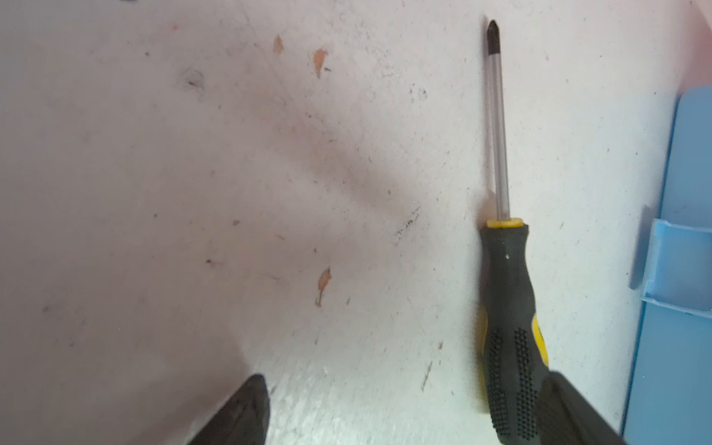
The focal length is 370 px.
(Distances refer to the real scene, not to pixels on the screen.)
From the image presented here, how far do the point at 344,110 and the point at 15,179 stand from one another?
77mm

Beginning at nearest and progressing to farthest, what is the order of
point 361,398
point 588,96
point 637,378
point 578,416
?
point 578,416 → point 361,398 → point 588,96 → point 637,378

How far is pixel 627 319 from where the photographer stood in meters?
0.22

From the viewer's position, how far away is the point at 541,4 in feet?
0.52

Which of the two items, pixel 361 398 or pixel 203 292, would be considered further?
pixel 361 398

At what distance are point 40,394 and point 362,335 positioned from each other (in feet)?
0.26

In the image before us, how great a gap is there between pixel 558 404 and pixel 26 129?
0.13 meters

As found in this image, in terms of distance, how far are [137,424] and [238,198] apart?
0.06m

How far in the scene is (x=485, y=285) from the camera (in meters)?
0.15

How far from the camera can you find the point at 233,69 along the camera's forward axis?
101 mm

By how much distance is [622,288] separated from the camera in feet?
0.70

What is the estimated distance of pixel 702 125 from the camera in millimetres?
217

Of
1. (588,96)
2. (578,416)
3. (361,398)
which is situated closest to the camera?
(578,416)

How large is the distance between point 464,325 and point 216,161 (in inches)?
4.27

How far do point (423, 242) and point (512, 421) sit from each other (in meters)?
0.07

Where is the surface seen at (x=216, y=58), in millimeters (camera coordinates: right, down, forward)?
(-36, -40, 99)

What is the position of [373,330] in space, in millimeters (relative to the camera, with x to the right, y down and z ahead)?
(7, 34, 130)

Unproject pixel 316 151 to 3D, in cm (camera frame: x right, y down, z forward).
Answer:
(-1.1, -2.0, 11.4)

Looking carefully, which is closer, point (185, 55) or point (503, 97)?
point (185, 55)

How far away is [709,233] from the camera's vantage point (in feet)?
0.64

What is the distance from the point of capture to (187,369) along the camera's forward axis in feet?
0.34

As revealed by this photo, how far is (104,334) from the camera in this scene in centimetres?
9.5

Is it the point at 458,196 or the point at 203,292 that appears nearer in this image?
the point at 203,292
